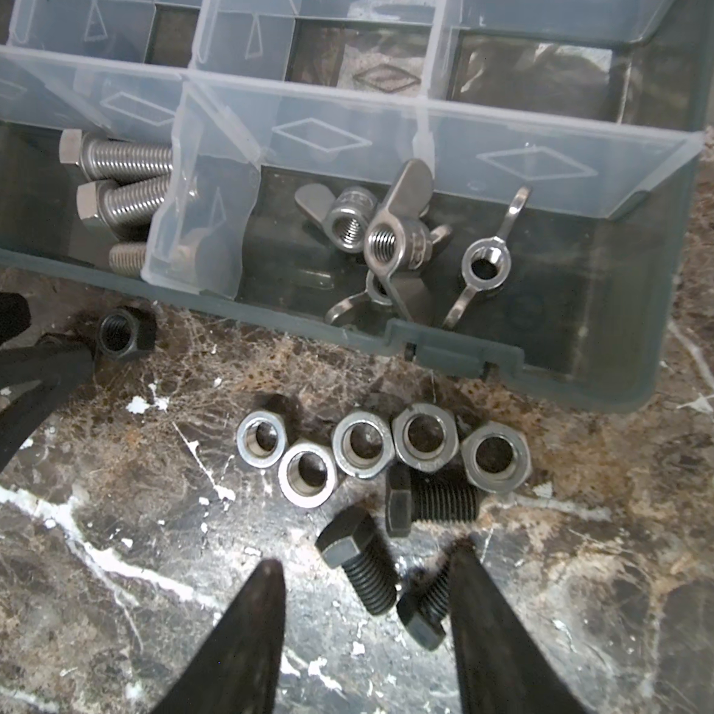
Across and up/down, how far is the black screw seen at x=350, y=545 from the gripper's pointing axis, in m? 0.005 to the left / 0.037 down
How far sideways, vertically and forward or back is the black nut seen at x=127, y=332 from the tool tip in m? 0.109 to the left / 0.007 up / 0.111 forward
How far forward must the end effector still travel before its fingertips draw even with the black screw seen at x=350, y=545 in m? 0.039
